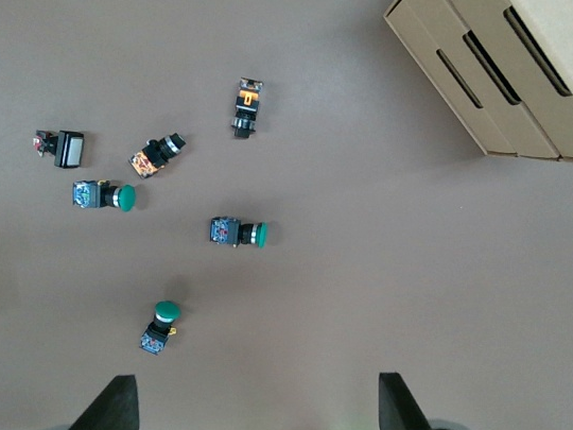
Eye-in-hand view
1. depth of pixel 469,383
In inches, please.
Its depth is about 25.9 inches.
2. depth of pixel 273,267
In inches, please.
Its depth is about 24.5 inches.
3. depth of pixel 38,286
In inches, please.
Its depth is about 24.8 inches.
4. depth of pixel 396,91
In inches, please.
Its depth is about 22.6 inches.
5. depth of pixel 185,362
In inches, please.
Its depth is about 25.8 inches.
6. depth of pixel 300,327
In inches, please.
Its depth is about 25.3 inches.
